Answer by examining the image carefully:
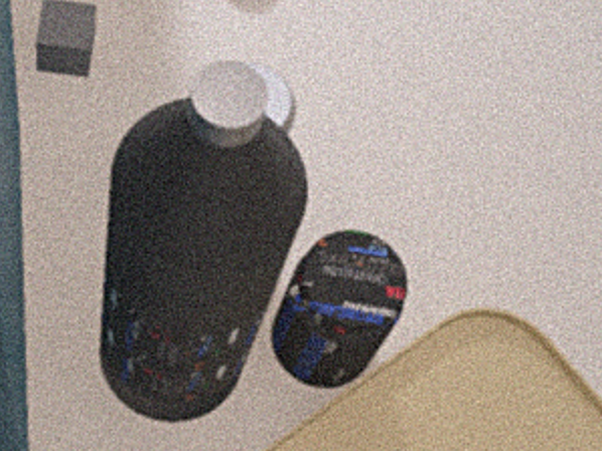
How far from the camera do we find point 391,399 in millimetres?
779

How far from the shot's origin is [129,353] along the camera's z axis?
2.193ft

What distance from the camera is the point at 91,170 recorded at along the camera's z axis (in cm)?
81.2

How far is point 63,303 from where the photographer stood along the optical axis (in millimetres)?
773

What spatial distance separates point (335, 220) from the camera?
826mm
